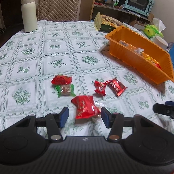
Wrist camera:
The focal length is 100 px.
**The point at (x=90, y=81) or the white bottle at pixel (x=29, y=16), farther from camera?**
The white bottle at pixel (x=29, y=16).

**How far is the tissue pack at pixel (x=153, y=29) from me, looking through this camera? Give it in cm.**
Approx. 49.1 centimeters.

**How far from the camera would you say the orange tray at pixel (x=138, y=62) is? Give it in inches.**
Approx. 11.1 inches.

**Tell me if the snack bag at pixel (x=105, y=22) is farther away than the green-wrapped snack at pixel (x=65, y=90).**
Yes.

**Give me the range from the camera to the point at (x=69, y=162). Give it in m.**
Approx. 0.040 meters.

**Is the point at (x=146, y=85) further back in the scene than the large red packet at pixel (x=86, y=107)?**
Yes.

